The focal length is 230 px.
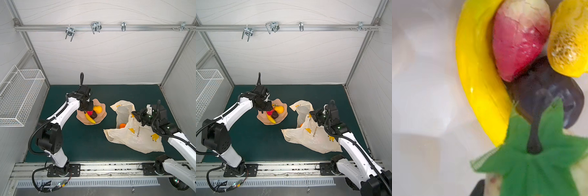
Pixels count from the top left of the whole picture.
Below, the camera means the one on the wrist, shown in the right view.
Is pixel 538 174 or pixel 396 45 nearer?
pixel 538 174

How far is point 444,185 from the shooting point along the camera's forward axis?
0.659 feet

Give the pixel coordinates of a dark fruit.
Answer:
[549,97]

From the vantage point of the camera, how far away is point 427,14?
0.190 meters

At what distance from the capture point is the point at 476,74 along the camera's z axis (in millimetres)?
181

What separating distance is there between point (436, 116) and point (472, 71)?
5.4 cm

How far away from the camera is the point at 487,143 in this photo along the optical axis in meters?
0.218

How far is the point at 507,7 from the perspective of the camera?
0.525 feet

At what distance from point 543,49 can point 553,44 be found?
3.5cm

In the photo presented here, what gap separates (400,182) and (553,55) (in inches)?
5.28

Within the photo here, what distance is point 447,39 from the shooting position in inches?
7.99

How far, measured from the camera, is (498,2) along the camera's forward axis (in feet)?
0.539

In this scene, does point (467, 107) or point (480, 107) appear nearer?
point (480, 107)

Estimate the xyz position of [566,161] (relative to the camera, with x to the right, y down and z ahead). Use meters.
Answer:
(0.026, 0.020, 0.078)

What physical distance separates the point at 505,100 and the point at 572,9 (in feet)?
0.271

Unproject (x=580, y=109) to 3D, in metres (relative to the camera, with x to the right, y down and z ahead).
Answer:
(0.075, 0.009, 0.183)

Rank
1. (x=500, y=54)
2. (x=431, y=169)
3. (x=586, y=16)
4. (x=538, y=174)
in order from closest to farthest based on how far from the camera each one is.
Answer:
(x=538, y=174), (x=586, y=16), (x=500, y=54), (x=431, y=169)

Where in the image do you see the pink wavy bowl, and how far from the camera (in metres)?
(412, 35), 0.193 metres

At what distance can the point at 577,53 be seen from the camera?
0.142 m
